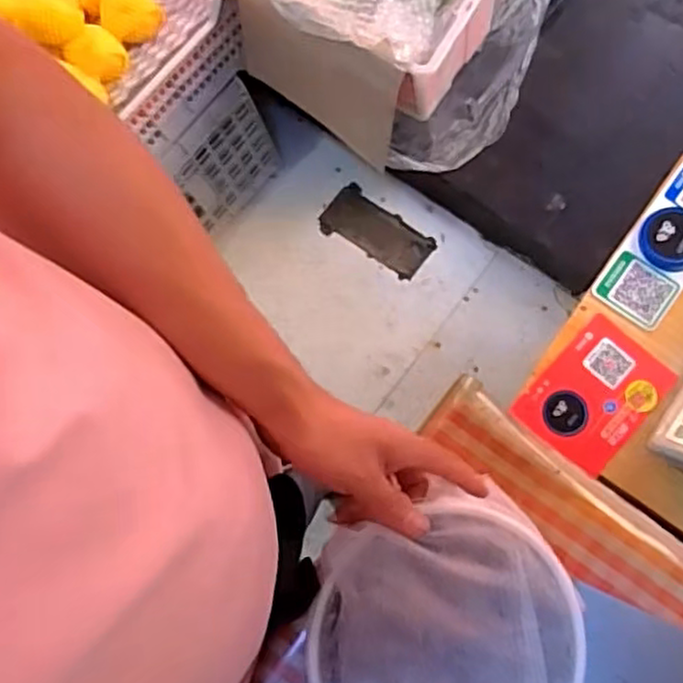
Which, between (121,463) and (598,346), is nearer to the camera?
(121,463)

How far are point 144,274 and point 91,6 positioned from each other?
999 millimetres

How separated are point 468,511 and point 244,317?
0.192m

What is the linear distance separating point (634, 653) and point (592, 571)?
0.237 feet

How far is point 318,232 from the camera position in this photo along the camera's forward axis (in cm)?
156.4

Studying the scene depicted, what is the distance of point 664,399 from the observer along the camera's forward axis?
2.366ft

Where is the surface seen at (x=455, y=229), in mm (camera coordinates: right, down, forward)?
(261, -247, 1508)

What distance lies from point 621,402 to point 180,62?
89.6 cm

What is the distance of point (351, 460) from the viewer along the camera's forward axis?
17.03 inches

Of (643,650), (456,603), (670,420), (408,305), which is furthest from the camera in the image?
(408,305)

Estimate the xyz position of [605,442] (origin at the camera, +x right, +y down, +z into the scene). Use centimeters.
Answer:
(29.3, 11.1, 72.9)

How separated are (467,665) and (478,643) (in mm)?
14

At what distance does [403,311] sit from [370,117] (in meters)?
0.434

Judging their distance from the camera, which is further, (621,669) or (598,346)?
(598,346)

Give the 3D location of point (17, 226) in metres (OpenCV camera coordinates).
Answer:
(-0.152, -0.056, 0.369)

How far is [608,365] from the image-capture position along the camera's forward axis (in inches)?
29.35

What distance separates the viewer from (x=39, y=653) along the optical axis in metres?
0.273

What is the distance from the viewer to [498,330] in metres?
1.443

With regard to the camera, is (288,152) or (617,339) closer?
(617,339)

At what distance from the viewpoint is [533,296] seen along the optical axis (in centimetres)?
144.9

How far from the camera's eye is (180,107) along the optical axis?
125.4cm

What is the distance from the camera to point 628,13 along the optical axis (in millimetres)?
1542

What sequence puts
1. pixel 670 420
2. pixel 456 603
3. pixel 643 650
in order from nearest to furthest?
pixel 456 603 < pixel 643 650 < pixel 670 420
